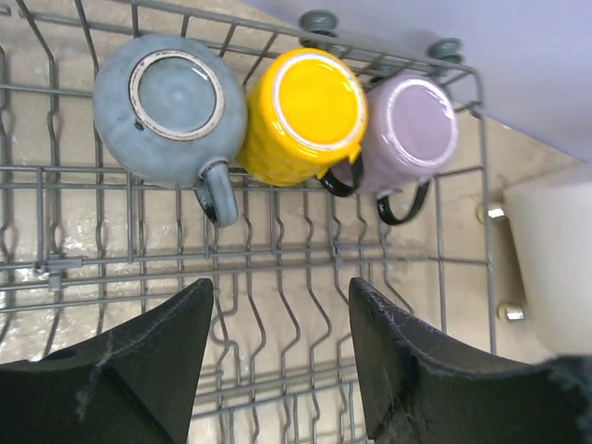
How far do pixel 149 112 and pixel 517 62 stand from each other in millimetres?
341

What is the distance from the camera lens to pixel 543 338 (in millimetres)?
372

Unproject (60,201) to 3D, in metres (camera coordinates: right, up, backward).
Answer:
(-0.178, 0.018, -0.265)

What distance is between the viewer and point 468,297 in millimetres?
420

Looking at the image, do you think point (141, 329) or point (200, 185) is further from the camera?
point (200, 185)

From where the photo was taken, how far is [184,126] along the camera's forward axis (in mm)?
211

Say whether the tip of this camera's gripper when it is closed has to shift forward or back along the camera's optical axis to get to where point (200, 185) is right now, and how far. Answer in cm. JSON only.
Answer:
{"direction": "forward", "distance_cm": 10.0}

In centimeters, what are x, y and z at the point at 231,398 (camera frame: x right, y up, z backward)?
(-6.0, -15.0, -30.9)

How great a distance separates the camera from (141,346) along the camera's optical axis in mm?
79

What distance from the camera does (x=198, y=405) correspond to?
0.299 m

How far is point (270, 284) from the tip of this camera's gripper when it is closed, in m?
0.182

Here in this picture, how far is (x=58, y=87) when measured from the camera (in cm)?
26.6

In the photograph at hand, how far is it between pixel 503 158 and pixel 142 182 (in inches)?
16.56

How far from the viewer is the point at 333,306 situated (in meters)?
0.351

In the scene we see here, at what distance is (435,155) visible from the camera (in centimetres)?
28.3

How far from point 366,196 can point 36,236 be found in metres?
0.284

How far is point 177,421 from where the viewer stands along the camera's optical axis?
101 mm

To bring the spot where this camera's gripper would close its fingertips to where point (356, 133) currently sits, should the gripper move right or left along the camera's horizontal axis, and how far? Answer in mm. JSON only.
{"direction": "right", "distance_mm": 48}

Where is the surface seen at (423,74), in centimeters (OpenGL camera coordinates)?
(10.7, 13.1, -31.1)

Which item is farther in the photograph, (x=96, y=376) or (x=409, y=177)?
(x=409, y=177)

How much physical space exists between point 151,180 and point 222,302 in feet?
0.412

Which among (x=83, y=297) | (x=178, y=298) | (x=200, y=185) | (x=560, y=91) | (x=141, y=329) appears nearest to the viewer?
(x=141, y=329)

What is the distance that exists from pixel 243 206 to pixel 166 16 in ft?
0.563

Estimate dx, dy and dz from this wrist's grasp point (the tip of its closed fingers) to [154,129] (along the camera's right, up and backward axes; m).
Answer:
(-0.075, 0.079, -0.056)

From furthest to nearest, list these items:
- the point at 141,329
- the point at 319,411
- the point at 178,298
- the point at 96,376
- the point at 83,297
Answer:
the point at 319,411, the point at 83,297, the point at 178,298, the point at 141,329, the point at 96,376

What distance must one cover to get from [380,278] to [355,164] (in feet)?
0.479
